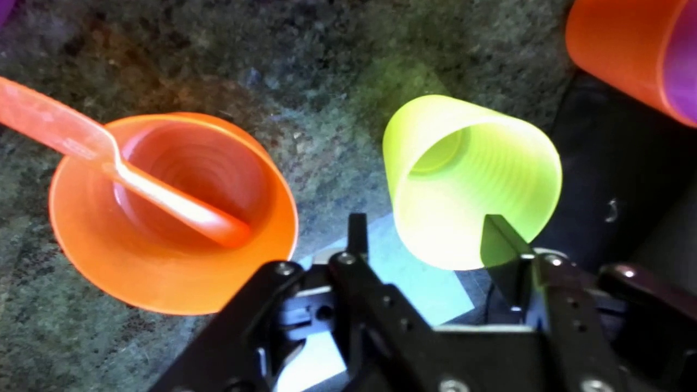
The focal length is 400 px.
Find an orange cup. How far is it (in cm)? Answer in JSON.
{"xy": [139, 253], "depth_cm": 24.1}
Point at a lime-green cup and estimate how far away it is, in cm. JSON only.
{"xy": [472, 165], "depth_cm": 24.5}
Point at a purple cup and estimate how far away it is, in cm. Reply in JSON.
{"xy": [681, 52], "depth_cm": 15.1}
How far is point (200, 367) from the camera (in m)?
0.082
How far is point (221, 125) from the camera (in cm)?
19.2
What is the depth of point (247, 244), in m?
0.258
